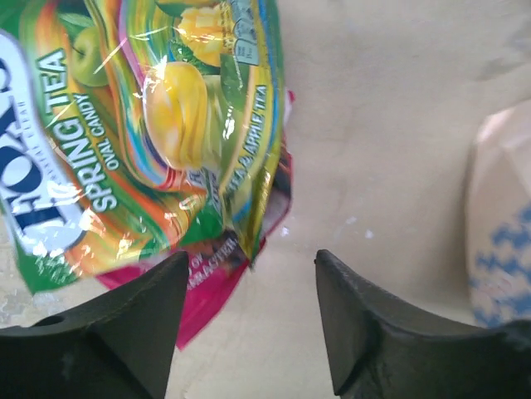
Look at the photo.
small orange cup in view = No
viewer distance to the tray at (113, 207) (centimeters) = Not in the image
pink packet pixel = (207, 303)
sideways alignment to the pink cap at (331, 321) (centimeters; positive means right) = Can't see any pink cap
